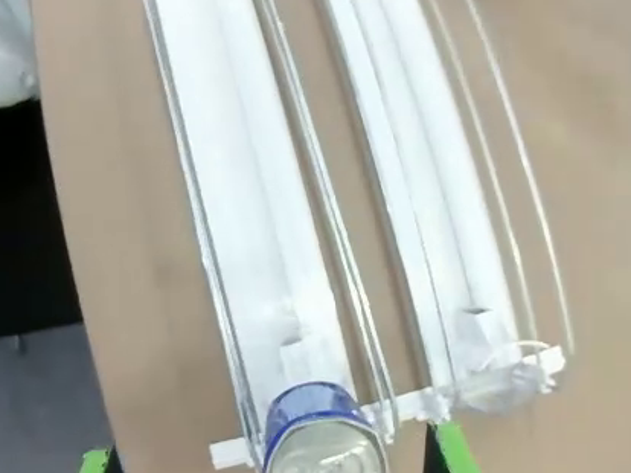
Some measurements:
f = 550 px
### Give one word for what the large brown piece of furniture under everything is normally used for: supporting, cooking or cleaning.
Supporting

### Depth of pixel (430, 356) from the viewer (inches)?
About 13.7 in.

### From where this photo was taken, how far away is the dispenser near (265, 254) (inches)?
About 13.7 in.

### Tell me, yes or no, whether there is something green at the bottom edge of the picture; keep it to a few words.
Yes, there is.

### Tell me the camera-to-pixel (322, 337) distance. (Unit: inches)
About 13.4 in.

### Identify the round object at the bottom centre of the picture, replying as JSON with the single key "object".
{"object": "can"}

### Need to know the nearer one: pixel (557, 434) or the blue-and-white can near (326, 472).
The blue-and-white can near (326, 472).

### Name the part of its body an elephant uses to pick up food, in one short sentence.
An elephant picks up food with its trunk.

